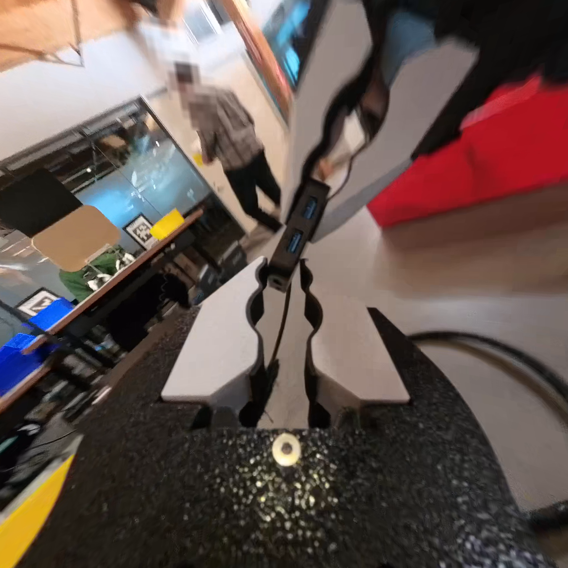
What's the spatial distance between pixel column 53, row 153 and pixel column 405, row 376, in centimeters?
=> 427.7cm
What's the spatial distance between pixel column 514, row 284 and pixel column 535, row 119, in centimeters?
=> 15.7cm
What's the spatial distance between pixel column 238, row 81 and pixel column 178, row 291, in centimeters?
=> 415.9cm
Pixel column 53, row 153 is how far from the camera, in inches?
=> 112.9in
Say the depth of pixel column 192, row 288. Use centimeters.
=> 377.8cm
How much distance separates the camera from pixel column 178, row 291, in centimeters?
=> 220.1cm
